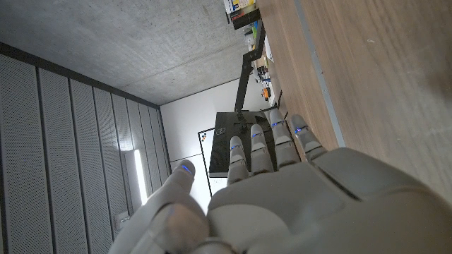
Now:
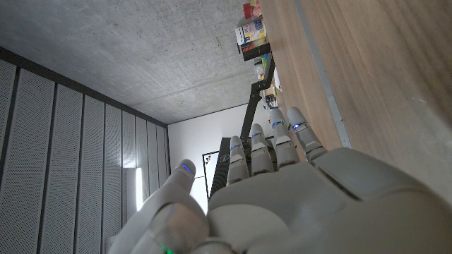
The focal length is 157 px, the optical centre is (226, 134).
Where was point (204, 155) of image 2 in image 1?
[200, 133]
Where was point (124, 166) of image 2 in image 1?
[122, 149]
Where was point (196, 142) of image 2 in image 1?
[191, 121]
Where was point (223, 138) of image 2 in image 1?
[218, 114]
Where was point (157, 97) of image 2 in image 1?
[146, 76]
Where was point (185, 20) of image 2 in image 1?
out of view
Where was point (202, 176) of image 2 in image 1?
[199, 154]
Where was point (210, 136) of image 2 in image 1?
[204, 114]
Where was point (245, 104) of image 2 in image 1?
[237, 79]
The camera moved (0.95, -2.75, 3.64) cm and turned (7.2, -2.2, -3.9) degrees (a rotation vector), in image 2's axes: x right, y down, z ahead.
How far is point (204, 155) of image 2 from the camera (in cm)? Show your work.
Same point in image 1: (200, 133)
Lens distortion: small
Corrected for the turn = (200, 133) rotated by (-7.2, 2.2, 3.9) degrees = (205, 151)
Shift in y = 151 - 155 = -4 px, too small to triangulate
Estimated depth ~ 205.9 cm
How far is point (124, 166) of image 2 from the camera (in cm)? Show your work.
Same point in image 1: (122, 149)
Lens distortion: small
Corrected for the turn = (122, 149) rotated by (-7.2, 2.2, 3.9) degrees = (127, 162)
Shift in y = 162 - 166 = -4 px, too small to triangulate
Estimated depth ~ 166.1 cm
